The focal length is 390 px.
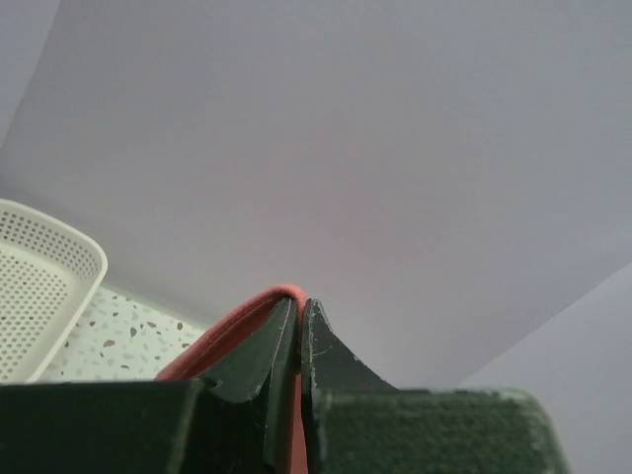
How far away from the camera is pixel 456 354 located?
1.017m

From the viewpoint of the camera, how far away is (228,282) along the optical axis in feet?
2.701

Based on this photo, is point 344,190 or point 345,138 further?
point 344,190

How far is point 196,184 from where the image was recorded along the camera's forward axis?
0.690 m

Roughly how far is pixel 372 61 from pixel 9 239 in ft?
2.307

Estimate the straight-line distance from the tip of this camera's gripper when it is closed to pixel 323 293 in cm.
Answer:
67.9

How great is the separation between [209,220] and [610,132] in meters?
0.758

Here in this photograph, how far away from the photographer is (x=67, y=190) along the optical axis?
68.2 cm

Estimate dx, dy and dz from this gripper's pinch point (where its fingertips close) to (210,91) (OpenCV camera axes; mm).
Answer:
(-168, -259, 456)

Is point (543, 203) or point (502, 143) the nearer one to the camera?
point (502, 143)

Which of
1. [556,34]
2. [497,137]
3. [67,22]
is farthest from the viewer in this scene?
[497,137]

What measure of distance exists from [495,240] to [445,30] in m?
0.434

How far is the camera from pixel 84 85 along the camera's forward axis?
1.924ft

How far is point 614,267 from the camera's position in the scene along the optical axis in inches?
34.68

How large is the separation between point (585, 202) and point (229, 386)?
0.901 m

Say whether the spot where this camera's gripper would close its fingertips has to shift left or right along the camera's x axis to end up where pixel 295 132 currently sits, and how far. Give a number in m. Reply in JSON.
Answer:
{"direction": "left", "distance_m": 0.037}

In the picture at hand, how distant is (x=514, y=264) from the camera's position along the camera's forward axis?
85.2 cm

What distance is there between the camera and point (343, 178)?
704 mm

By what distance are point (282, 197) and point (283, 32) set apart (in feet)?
0.898

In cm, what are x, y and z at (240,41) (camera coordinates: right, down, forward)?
(-12.2, -29.5, 56.8)

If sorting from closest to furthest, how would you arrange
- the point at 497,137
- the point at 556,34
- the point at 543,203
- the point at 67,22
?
the point at 67,22 < the point at 556,34 < the point at 497,137 < the point at 543,203

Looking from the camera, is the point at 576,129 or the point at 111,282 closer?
the point at 576,129

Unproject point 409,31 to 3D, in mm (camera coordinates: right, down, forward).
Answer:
(131, -315, 576)

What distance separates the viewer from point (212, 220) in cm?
73.5

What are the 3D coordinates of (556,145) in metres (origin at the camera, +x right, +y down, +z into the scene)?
(0.429, -0.173, 0.699)

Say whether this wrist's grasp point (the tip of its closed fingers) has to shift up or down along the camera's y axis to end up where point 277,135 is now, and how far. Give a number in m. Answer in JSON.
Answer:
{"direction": "up", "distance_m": 0.201}

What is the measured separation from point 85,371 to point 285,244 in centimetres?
41.0
